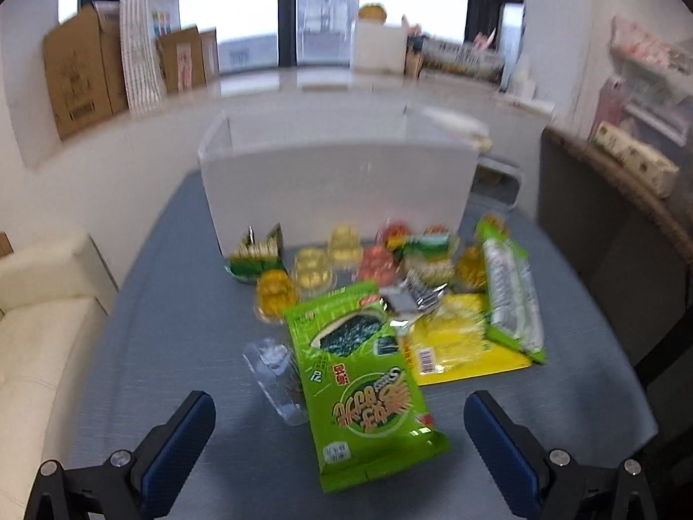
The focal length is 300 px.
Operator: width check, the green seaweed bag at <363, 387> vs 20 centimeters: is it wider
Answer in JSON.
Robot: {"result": false}
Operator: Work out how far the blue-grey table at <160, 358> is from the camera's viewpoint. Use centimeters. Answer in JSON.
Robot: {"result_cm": 22.6}
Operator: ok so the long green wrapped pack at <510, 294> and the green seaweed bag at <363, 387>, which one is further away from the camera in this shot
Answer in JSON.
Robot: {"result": "long green wrapped pack"}
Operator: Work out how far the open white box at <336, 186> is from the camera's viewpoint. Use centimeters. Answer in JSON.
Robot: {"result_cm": 27.5}
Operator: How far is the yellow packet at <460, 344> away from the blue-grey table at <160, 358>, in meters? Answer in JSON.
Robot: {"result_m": 0.251}
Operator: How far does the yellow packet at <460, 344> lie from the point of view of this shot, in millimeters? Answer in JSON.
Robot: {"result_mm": 225}
